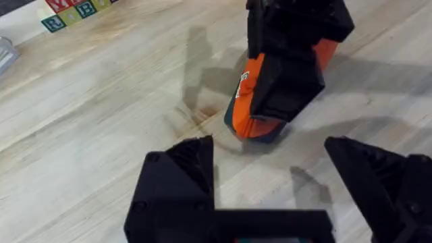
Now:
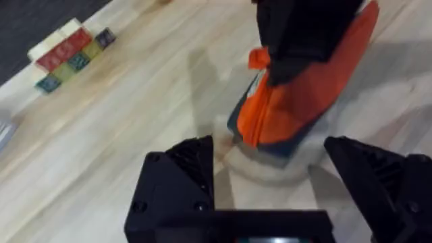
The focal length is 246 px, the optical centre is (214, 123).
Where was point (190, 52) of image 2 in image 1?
[192, 25]
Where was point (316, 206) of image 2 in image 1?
[265, 177]
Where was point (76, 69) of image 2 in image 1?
[83, 15]
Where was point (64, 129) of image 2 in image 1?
[63, 68]
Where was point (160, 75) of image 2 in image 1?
[161, 40]
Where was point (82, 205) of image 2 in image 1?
[69, 137]
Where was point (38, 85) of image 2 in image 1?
[45, 21]
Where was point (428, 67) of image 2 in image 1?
[386, 88]
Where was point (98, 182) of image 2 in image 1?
[88, 121]
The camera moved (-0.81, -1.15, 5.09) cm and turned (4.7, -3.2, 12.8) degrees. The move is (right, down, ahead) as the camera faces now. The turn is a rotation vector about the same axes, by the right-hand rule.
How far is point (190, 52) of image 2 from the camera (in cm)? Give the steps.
Same point in image 1: (192, 25)
Lens distortion: small
With the camera's turn undone = (192, 25) rotated by (-4.7, 3.2, -12.8) degrees = (188, 53)
Shift in x = 188 − 190 = -2 px, too small to triangulate
Depth ≈ 40.7 cm
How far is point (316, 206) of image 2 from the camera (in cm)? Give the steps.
Same point in image 1: (265, 177)
Lens distortion: small
With the camera's turn undone = (265, 177) rotated by (-4.7, 3.2, -12.8) degrees = (294, 185)
Shift in x = 294 − 316 = -22 px
Pixels from centre = 294 − 214 = 80 px
Depth = (focal length × move right − pixels from centre × move ahead) / shift = (246 × (-0.81) − 80 × 5.09) / (-22) = (-199.26 − 407.2) / (-22) = -606.46 / (-22) = 27.6 cm
